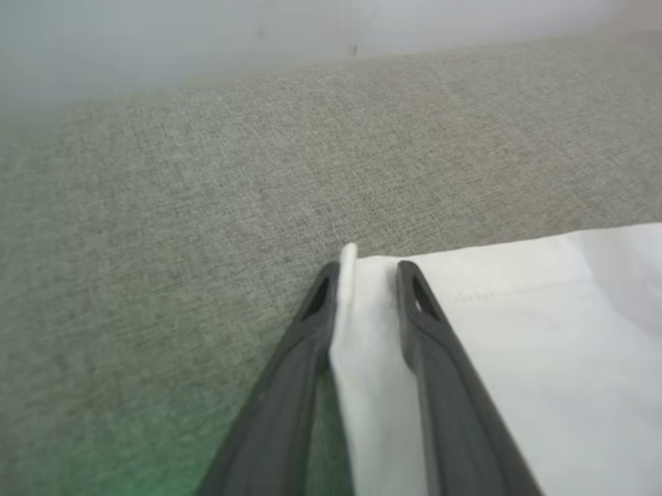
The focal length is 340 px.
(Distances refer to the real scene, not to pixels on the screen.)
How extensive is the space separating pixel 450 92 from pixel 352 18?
182 millimetres

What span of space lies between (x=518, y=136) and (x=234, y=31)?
0.224 metres

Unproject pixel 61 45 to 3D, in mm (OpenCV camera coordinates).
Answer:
(-172, -129, 216)

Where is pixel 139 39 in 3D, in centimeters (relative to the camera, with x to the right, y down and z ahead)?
(-13.1, -14.3, 23.3)

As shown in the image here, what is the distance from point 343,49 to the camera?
0.304 metres

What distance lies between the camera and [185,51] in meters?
0.253

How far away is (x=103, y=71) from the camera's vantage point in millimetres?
241

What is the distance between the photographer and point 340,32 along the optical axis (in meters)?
0.295

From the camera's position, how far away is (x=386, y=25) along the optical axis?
0.300 meters

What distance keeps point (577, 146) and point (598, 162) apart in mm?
13

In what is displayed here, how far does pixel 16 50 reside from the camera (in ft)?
0.680

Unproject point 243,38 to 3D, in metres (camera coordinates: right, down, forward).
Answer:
(-0.069, -0.165, 0.264)

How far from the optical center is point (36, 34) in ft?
0.674

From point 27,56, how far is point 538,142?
0.995ft

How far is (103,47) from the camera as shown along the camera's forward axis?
228 mm

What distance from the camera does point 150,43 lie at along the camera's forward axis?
0.782 feet
